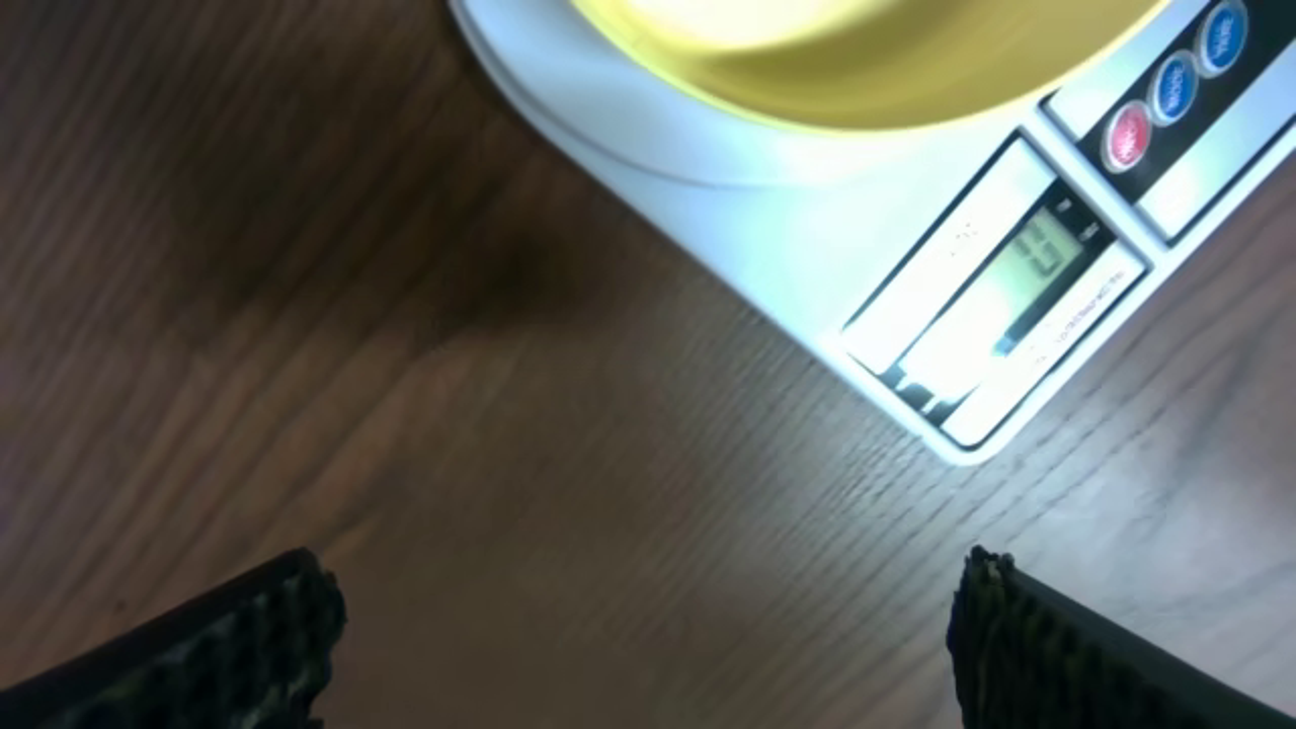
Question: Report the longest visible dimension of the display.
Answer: I'd put the display at 53 millimetres.

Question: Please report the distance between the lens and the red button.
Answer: That's 161 millimetres.

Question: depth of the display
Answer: I'd estimate 173 millimetres.

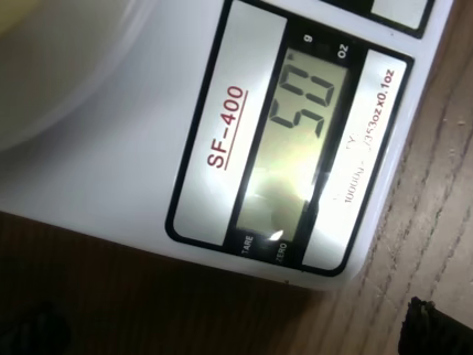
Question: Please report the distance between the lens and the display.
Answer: That's 99 millimetres.

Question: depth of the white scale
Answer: I'd estimate 99 millimetres.

